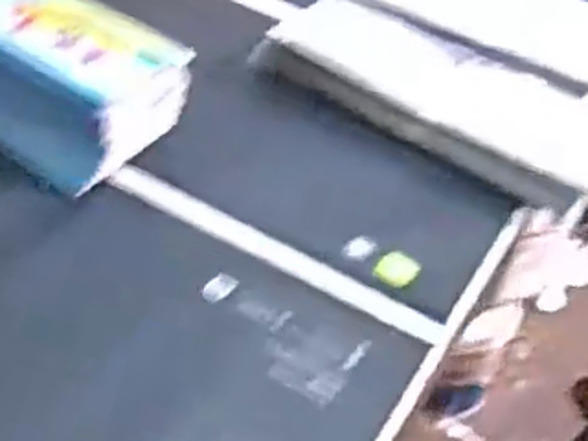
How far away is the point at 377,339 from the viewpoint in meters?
0.75

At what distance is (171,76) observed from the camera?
87.1 centimetres

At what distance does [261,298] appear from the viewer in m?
0.77

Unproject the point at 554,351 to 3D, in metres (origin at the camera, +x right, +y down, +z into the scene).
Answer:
(0.502, 0.254, 2.033)

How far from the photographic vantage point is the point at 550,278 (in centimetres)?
187.5

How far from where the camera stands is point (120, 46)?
0.84 meters

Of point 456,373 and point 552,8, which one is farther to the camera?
point 456,373

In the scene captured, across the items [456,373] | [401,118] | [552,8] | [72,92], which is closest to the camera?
[72,92]

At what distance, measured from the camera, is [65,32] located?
0.84m

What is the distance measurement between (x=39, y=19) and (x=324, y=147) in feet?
0.88

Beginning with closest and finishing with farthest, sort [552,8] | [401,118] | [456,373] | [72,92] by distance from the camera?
[72,92] < [401,118] < [552,8] < [456,373]

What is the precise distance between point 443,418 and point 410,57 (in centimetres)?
87.5

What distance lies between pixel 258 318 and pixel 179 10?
14.60 inches

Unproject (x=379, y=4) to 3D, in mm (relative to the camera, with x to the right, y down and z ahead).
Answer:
(88, -223, 1058)

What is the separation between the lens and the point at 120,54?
0.83 meters

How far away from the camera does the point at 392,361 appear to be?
2.413 ft

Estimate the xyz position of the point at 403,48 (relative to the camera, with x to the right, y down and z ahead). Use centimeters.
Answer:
(10.1, -16.0, 95.7)

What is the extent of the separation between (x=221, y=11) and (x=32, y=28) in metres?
0.21

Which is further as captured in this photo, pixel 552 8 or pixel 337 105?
pixel 552 8

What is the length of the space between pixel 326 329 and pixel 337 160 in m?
0.19

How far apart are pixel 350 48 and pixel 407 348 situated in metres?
0.32

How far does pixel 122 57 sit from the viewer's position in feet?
2.74
